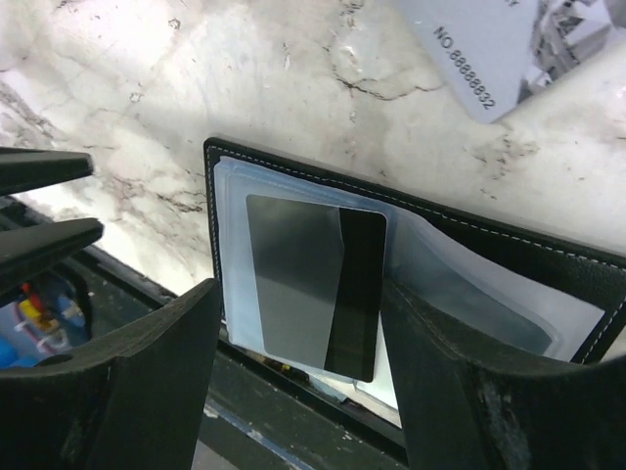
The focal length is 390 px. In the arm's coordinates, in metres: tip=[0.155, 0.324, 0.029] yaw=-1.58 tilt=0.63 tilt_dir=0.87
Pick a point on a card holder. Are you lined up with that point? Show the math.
Card holder: pixel (546, 294)
Spot straight below the gripper: (313, 274)
Error right in the image ≈ 0.081 m
Error up in the image ≈ 0.015 m (as if seen from straight overhead; perspective puts the point's pixel below the landing spot)
Image right, in the arm's axes = (cos(yaw), sin(yaw)) = (cos(-1.58), sin(-1.58)) = (-0.009, -1.000)
Image up, in the arm's axes = (-sin(yaw), cos(yaw)) = (1.000, -0.009)
Move = error right × image right + error up × image up = 0.081 × (-0.009, -1.000) + 0.015 × (1.000, -0.009) = (0.014, -0.081) m
Goal = tip + move = (0.155, 0.324) + (0.014, -0.081) = (0.169, 0.243) m
Distance to move = √(0.014² + (-0.081)²) = 0.082 m
Lined up (within 0.02 m)? 0.082 ≥ 0.02, so no
